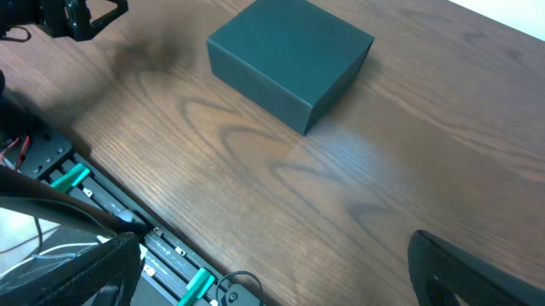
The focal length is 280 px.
Input: Which is the more faraway one, point (477, 284) or point (388, 246)?
Output: Point (388, 246)
Input: Quick one: how much further out is point (501, 59) than point (255, 174)?
Output: ~12.5 cm
Input: In three-dimensional space, how far apart are point (388, 246) and point (477, 284)?
Output: ~34.9 cm
Input: distance from point (80, 263) to point (186, 221)?
Output: ~32.9 cm
